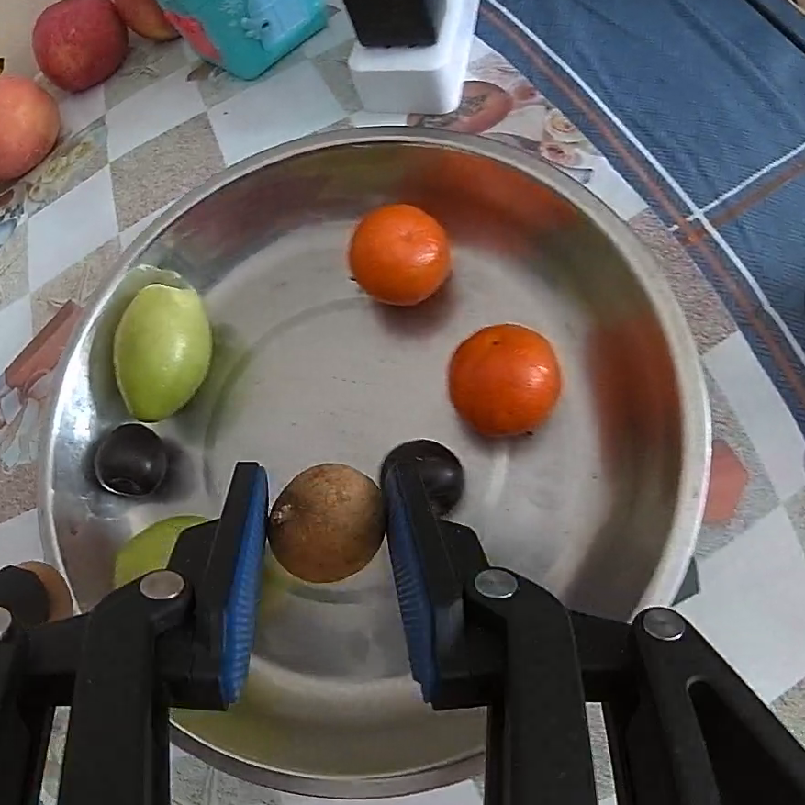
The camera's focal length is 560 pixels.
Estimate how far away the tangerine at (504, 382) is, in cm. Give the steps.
Real size ≈ 3.4 cm
Opposite edges: (504, 324), (504, 435)
Apparent size = 435 - 324 = 111 px
Depth = focal length × real size / apparent size = 560 × 3.4 / 111 = 17.2 cm
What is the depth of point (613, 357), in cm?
16.6
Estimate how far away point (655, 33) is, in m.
0.225
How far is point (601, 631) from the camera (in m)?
0.070
